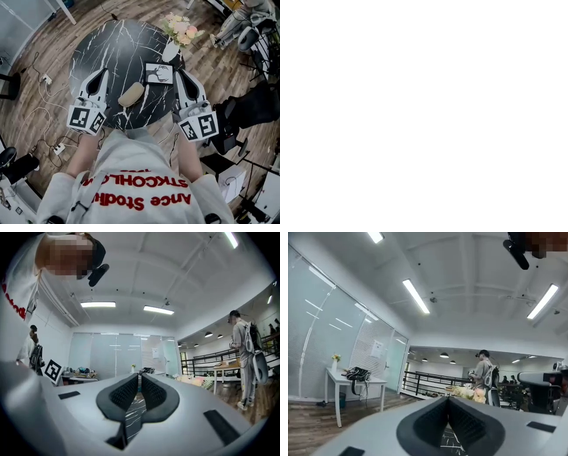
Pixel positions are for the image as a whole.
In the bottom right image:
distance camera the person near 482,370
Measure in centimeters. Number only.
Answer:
140.2
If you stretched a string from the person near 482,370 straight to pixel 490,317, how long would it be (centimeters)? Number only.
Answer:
279.4
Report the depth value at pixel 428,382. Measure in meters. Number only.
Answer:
3.511
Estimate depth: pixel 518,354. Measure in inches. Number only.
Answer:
91.0
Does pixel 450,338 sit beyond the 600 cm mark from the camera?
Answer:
No
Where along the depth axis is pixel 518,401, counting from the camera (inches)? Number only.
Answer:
58.6
